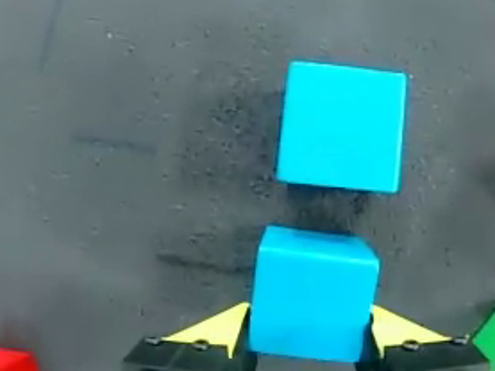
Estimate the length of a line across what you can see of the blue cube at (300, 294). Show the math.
Physical size: about 3.0 cm
Opposite edges: (252, 287), (372, 305)
Apparent size = sqrt((372 - 252)^2 + (305 - 287)^2) = 121 px
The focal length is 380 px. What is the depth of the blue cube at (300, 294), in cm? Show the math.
Distance from the camera = focal length * physical size / apparent size = 380 * 3.0 / 121 = 9.4 cm
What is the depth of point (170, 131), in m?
0.122
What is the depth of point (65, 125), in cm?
12.3
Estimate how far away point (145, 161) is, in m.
0.122
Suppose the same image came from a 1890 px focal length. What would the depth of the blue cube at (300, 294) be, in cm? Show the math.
Distance from the camera = focal length * physical size / apparent size = 1890 * 3.0 / 121 = 46.9 cm
